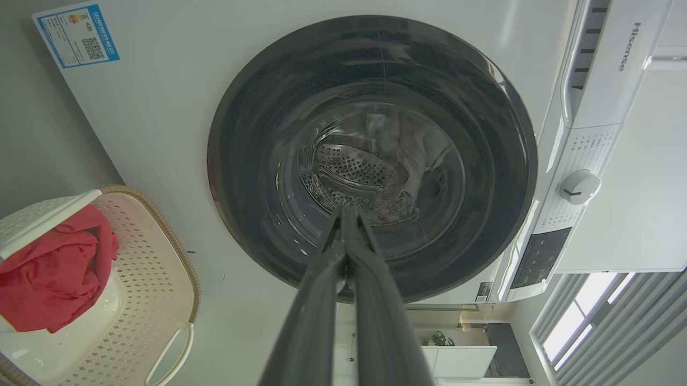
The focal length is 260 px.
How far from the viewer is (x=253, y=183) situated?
0.41 meters

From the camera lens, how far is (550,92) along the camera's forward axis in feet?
1.07

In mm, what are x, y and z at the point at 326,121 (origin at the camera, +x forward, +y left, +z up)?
(386, 27, 123)

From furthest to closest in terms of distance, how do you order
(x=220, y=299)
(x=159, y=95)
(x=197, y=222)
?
(x=220, y=299) → (x=197, y=222) → (x=159, y=95)

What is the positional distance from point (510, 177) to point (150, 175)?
575mm

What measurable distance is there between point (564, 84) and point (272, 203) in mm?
448

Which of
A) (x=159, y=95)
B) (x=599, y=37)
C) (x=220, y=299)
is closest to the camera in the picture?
(x=599, y=37)

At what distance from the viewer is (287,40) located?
12.62 inches

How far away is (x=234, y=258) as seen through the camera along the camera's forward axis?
534 millimetres

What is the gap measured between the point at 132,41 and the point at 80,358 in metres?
0.51

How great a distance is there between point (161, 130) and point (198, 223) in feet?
0.59

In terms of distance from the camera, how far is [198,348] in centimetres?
69.4

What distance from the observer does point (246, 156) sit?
1.267ft

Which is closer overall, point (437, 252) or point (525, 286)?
point (437, 252)

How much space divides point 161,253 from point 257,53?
35.9cm

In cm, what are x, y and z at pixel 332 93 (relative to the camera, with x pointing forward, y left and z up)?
(34.7, 1.7, 14.9)

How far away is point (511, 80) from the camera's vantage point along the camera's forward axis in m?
0.32

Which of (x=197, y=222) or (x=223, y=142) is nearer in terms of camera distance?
(x=223, y=142)

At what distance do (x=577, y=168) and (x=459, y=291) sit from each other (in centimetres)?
28.9

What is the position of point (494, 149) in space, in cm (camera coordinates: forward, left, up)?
(34.4, -19.8, 7.4)

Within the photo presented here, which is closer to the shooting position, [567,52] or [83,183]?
[567,52]

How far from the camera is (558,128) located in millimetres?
358

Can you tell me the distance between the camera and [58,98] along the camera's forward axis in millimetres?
391
